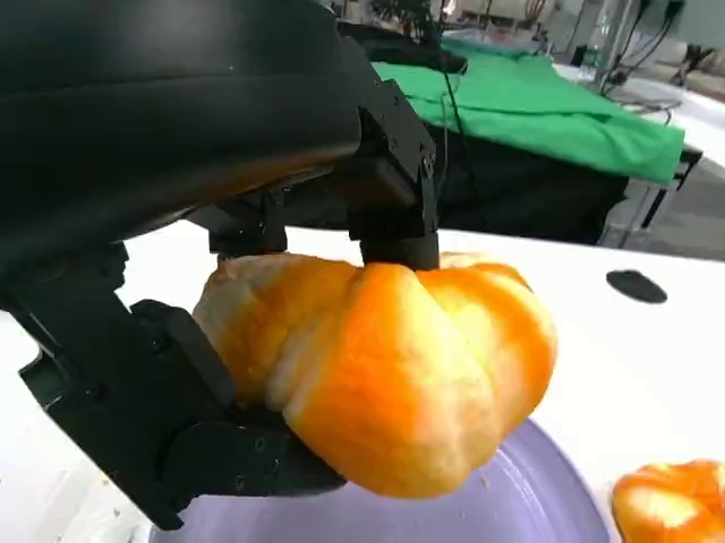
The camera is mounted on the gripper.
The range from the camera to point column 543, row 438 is 9.3 in.
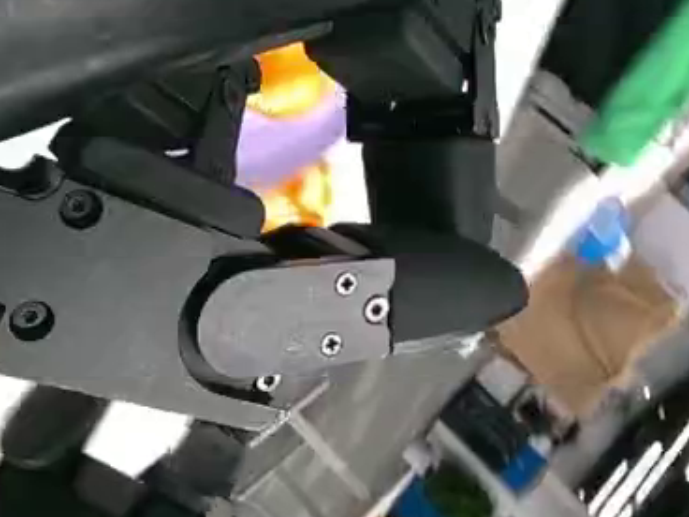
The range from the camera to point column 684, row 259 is 221.1 in.
